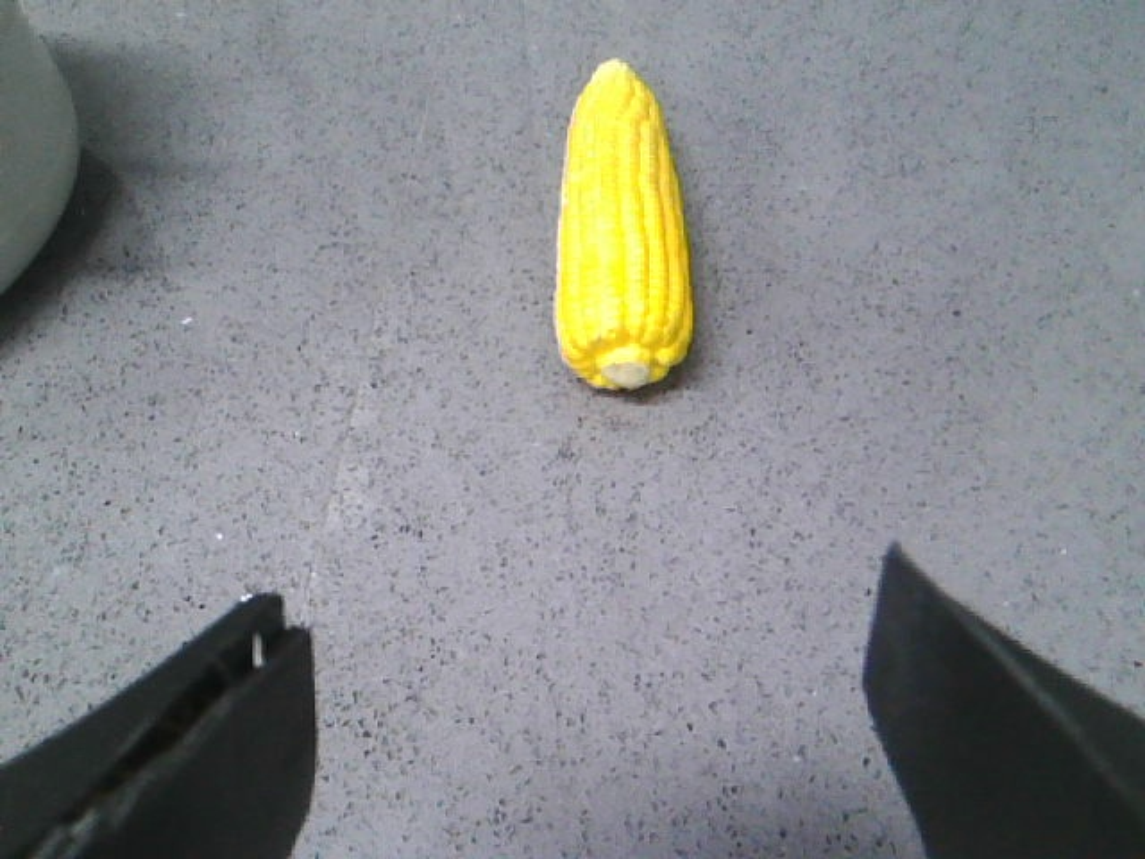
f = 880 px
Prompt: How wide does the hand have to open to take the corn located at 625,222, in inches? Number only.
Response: 1.9

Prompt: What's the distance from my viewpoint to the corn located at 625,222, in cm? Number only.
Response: 32.9

